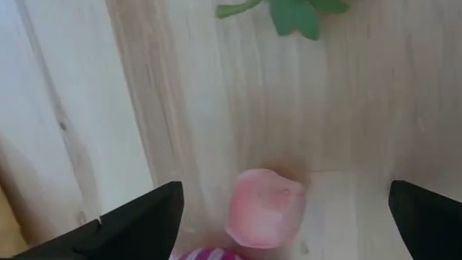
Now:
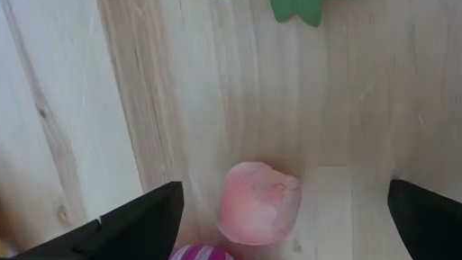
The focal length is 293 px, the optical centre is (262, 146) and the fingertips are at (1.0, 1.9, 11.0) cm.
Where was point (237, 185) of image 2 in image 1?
[246, 191]
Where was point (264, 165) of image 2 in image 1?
[270, 172]
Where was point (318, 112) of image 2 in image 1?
[319, 119]
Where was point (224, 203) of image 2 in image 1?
[234, 208]
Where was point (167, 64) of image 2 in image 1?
[177, 77]
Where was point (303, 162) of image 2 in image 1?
[308, 166]
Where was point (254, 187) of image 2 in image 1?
[261, 193]
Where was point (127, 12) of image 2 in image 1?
[138, 29]
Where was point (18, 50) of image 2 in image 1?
[40, 69]
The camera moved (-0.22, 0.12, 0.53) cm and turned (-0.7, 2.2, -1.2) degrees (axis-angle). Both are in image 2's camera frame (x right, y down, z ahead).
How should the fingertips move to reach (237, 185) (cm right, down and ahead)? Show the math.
In image 1: (246, 191)
Lens distortion: small
With the camera's turn undone = (246, 191) rotated by (0.7, -2.2, 1.2) degrees = (234, 187)
Disparity in x = 234 - 237 = -3 px, too small to triangulate
Depth ~ 10.5 cm
Right of the camera = (x - centre x) * depth / focal length = (237 - 262) * 10.5 / 293 = -0.9 cm
Down from the camera = (y - centre y) * depth / focal length = (185 - 146) * 10.5 / 293 = 1.4 cm
From the fingertips = (right, down, depth) - fingertips = (-0.9, 1.4, 10.5) - (1.0, 1.9, 11.0) = (-1.9, -0.5, -0.5) cm
Is that point where the fingertips would close? yes
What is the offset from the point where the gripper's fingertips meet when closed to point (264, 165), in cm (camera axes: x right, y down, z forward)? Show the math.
In image 1: (270, 172)
Lens distortion: small
With the camera's turn undone = (270, 172) rotated by (0.7, -2.2, 1.2) degrees = (258, 168)
Disparity in x = 258 - 264 = -6 px, too small to triangulate
Depth ~ 11.1 cm
Right of the camera = (x - centre x) * depth / focal length = (264 - 262) * 11.1 / 293 = 0.1 cm
Down from the camera = (y - centre y) * depth / focal length = (165 - 146) * 11.1 / 293 = 0.7 cm
From the fingertips = (right, down, depth) - fingertips = (0.1, 0.7, 11.1) - (1.0, 1.9, 11.0) = (-0.9, -1.2, 0.1) cm
Is that point where the fingertips would close? maybe
